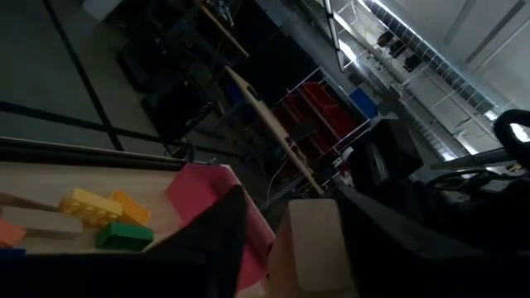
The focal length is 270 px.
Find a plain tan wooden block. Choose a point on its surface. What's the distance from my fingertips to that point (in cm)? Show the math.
Where the fingertips would meet: pixel (291, 198), depth: about 11.0 cm
Plain tan wooden block: pixel (45, 223), depth: about 29.1 cm
Ahead = object depth - fingertip depth = 29.1 - 11.0 = 18.1 cm
Right of the fingertips: about -25.4 cm
Down from the fingertips: about 6.0 cm
Straight-line distance = sqrt(ahead^2 + right^2 + down^2) = sqrt(18.1^2 + (-25.4)^2 + 6.0^2) = 31.8 cm
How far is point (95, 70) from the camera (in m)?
2.268
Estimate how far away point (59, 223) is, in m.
0.303
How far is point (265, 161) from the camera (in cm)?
387.4
